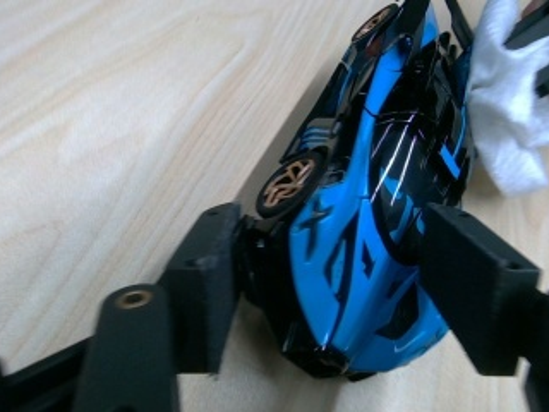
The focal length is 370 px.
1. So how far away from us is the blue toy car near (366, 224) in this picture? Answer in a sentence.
The image puts the blue toy car near (366, 224) at a depth of 84 mm.
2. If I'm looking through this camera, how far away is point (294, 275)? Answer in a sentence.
The depth of point (294, 275) is 79 mm.
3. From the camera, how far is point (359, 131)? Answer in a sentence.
The depth at point (359, 131) is 91 mm.
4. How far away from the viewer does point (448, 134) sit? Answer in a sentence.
Point (448, 134) lies at roughly 106 mm from the camera.
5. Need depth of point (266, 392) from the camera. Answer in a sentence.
The camera is separated from point (266, 392) by 107 mm.
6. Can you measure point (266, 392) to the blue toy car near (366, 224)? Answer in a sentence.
Going straight from point (266, 392) to the blue toy car near (366, 224) covers 59 mm.
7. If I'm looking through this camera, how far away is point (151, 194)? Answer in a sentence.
The camera sees point (151, 194) at a depth of 129 mm.
